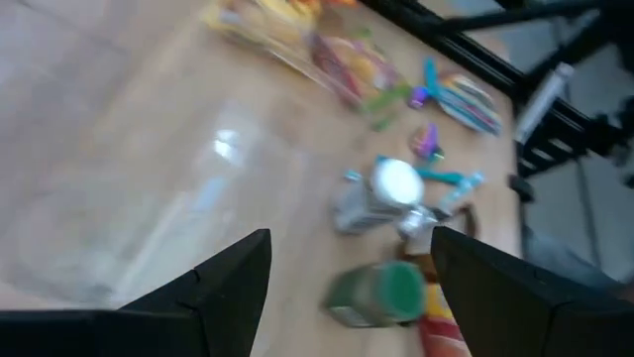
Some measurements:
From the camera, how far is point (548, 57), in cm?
about 57.8cm

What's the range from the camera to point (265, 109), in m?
about 0.390m

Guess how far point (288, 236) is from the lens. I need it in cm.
about 33.9cm

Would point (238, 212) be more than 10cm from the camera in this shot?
yes

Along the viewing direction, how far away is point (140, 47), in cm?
about 35.4cm

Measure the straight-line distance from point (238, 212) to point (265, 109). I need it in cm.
about 13.6cm

